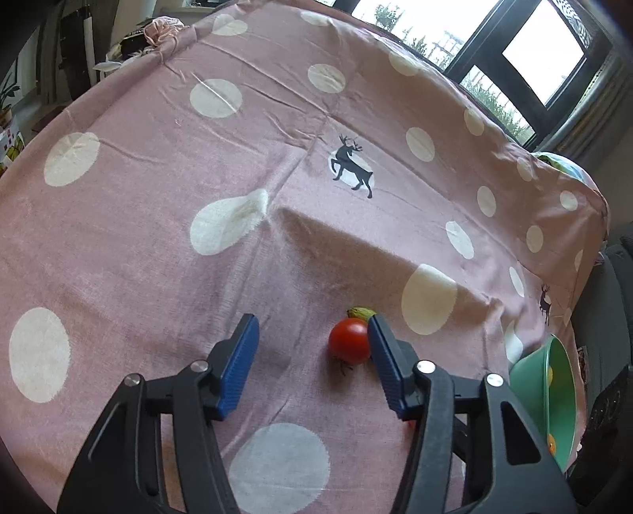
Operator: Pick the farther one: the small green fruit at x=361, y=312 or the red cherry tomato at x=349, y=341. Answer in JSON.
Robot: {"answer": "small green fruit"}
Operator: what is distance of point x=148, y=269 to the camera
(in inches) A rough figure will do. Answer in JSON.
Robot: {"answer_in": 5}
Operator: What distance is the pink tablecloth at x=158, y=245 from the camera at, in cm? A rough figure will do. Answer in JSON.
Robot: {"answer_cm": 15}
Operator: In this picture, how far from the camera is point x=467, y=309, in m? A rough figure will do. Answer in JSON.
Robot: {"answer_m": 0.22}
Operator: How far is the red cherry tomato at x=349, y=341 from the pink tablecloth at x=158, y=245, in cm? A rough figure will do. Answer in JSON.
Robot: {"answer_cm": 15}
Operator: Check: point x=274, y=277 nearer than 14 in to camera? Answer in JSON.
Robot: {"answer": true}
